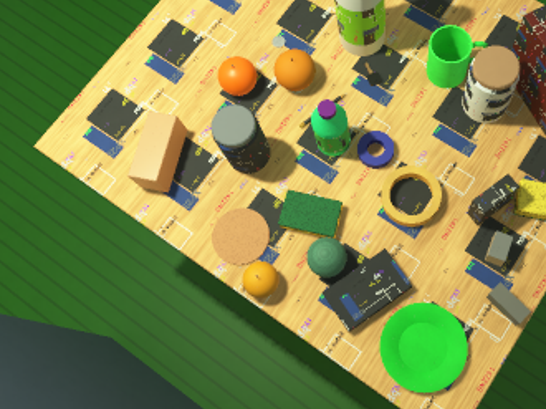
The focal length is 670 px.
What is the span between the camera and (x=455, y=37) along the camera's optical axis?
115.6cm

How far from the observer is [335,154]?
3.928ft

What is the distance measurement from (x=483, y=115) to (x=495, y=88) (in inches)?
4.01

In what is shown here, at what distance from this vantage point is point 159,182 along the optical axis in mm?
1189

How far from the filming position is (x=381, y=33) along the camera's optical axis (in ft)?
3.948

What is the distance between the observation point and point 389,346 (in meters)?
1.088

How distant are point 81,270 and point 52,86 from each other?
67.0cm

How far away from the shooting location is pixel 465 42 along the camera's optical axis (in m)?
1.144

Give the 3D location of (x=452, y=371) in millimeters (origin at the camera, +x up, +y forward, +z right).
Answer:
(-268, 1059, 287)

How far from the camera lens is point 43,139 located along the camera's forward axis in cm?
130.7

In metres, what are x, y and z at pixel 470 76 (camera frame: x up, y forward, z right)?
(0.210, 1.067, 0.325)

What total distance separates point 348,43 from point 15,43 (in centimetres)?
167.9

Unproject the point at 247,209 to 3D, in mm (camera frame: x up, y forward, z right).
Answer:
(-8, 1200, -43)

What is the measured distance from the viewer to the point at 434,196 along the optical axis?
1.129m

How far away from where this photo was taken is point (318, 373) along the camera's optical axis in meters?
2.017
